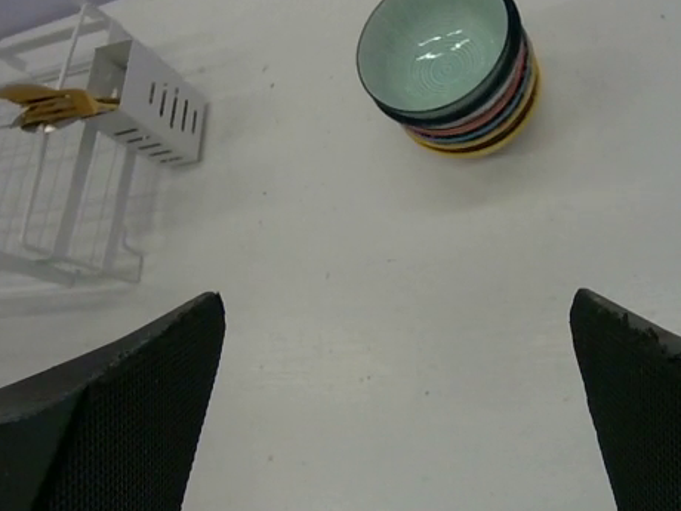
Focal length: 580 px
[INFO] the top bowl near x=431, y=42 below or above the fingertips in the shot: above
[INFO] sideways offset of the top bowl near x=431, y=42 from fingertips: 0.022 m right
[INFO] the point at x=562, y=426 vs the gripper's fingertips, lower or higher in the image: lower
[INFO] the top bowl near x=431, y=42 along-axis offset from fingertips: 0.287 m
